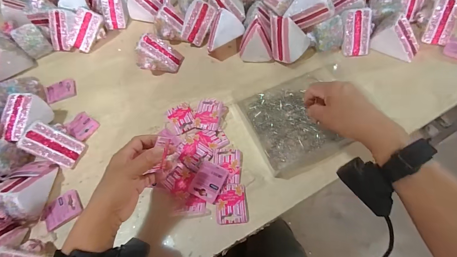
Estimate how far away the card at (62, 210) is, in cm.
40.0
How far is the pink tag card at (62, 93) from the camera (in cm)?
52.5
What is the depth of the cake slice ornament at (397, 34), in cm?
50.6
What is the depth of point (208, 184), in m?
0.399
